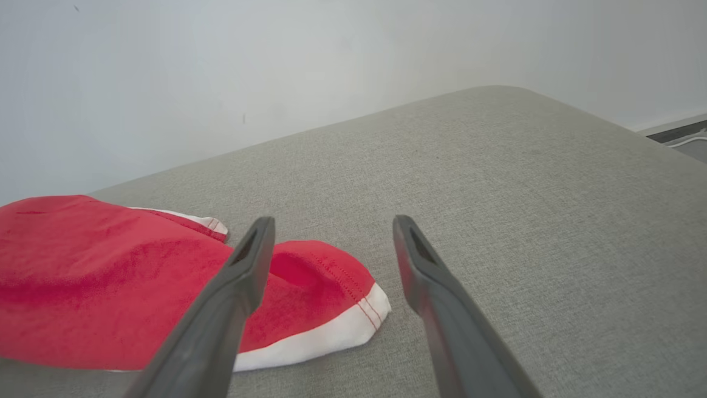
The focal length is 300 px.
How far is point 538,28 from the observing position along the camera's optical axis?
562mm

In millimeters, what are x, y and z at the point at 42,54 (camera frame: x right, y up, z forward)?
(-516, 240, 447)

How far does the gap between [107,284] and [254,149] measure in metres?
0.264

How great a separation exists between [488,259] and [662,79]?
2.812 ft

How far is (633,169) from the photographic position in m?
0.240

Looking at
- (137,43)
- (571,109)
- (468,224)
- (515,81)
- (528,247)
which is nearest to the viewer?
(528,247)

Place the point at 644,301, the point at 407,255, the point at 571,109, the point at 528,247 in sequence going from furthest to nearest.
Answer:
the point at 571,109, the point at 528,247, the point at 644,301, the point at 407,255

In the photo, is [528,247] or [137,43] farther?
[137,43]

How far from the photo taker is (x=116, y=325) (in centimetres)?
16.6

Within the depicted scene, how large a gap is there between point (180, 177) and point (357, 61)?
1.201ft

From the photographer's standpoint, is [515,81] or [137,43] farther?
[515,81]

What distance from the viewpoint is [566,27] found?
1.863 ft

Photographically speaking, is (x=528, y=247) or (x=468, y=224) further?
(x=468, y=224)

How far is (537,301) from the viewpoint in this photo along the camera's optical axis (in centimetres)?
17.0

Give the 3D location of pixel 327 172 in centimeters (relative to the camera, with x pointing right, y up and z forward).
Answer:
(-2.6, 2.8, 30.4)

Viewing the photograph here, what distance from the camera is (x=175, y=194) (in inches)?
13.18

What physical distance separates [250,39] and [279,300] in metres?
0.483

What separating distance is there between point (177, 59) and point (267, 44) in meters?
0.157

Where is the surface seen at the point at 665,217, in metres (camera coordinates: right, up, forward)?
(0.209, -0.012, 0.196)

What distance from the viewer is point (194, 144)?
22.66 inches

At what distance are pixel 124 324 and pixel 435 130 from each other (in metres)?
0.325

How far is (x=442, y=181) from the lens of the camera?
0.857 ft

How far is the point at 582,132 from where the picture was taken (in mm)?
298
